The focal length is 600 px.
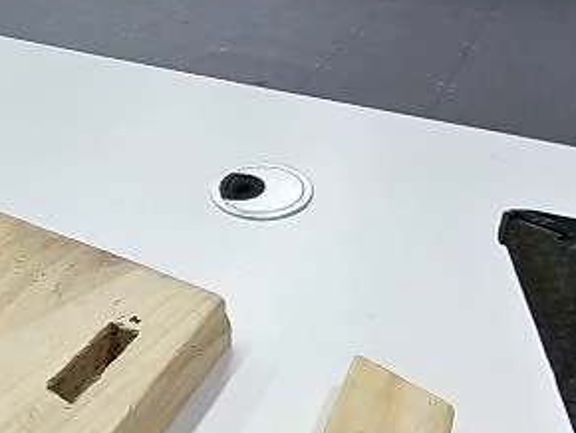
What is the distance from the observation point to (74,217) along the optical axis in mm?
319

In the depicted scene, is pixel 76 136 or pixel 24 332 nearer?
pixel 24 332

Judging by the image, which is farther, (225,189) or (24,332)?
(225,189)

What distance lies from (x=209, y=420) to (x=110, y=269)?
7.1 centimetres

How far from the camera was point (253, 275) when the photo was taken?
0.286 metres

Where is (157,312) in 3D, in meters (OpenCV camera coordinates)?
(-0.048, 0.036, 0.221)

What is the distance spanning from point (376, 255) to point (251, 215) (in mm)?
68

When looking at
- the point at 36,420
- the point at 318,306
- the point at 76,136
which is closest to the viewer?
the point at 36,420

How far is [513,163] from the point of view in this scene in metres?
0.374

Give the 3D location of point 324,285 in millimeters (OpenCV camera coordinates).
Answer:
(16, 31, 283)

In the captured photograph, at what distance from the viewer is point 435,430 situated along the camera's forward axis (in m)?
0.195

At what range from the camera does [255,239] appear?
1.020 feet

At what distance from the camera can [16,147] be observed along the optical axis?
38.3 centimetres

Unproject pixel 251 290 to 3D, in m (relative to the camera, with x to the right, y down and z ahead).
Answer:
(-0.017, 0.034, 0.276)

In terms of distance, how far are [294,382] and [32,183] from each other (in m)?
0.209

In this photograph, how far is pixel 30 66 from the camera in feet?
1.633

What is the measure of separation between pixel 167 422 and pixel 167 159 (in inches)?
7.86

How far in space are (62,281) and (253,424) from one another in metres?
0.091

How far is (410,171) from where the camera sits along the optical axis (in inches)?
14.42

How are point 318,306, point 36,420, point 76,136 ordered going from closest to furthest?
point 36,420 < point 318,306 < point 76,136

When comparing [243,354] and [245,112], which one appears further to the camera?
[245,112]

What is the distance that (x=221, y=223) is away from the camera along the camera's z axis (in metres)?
0.321
